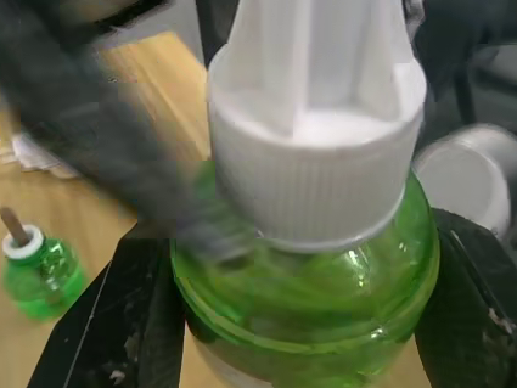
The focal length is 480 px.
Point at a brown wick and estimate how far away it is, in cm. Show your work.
Location: (9, 217)
Edges: (2, 207), (26, 245)
Apparent span = sqrt((26 - 2)^2 + (245 - 207)^2) = 45 px
Physical span ≈ 2.4 cm
Distance = focal length * physical span / apparent span = 480 * 2.4 / 45 = 25.6 cm
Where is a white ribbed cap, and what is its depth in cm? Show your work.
Location: (318, 79)
Edges: (209, 69), (420, 69)
Apparent span = 420 - 209 = 211 px
Physical span ≈ 2.5 cm
Distance = focal length * physical span / apparent span = 480 * 2.5 / 211 = 5.7 cm
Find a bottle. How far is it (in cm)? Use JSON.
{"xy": [44, 277], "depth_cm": 26.1}
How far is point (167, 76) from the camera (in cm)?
46.6
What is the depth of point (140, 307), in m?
0.062
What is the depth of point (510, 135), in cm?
32.4
